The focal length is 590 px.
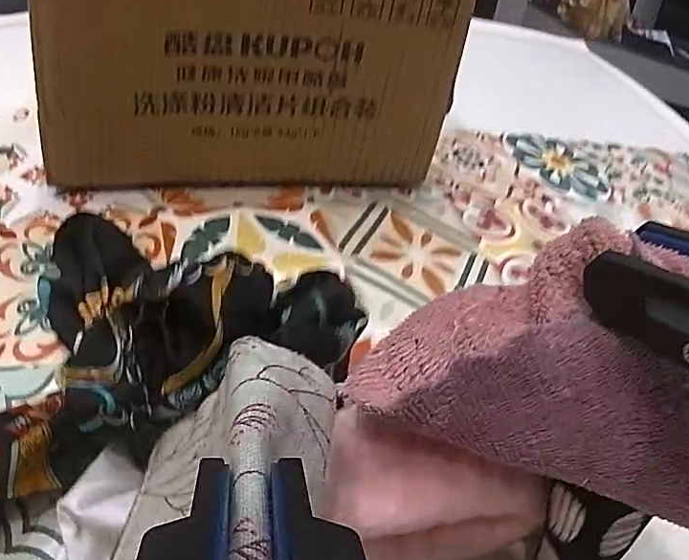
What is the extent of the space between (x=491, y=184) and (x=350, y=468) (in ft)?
0.928

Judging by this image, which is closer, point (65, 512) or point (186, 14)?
point (65, 512)

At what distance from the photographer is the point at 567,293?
0.471ft

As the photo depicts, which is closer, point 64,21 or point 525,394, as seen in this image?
point 525,394

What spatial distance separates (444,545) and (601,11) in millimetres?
2660

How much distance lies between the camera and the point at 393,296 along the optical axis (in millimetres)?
300

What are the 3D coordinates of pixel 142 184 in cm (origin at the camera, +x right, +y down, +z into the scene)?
(-11.3, -5.6, 31.8)

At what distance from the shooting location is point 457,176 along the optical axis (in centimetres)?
40.2

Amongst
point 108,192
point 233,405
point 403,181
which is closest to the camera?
point 233,405

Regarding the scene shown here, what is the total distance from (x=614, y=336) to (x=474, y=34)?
631mm

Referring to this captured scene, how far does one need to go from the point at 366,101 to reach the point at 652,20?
3.150m

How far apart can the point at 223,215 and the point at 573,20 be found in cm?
253.1

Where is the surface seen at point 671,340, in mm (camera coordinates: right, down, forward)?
(69, 11, 110)

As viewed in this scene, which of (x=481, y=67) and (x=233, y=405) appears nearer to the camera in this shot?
(x=233, y=405)

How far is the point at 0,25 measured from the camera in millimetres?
491

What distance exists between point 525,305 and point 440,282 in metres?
0.164

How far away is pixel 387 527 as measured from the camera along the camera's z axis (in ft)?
0.548

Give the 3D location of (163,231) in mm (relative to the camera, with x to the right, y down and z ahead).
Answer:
(-95, -27, 301)

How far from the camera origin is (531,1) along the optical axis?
2464 millimetres

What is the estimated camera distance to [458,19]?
0.969 ft

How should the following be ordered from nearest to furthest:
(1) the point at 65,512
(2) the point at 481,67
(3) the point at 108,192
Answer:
(1) the point at 65,512, (3) the point at 108,192, (2) the point at 481,67

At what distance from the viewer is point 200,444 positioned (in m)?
0.137

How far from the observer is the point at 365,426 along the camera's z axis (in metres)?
0.181
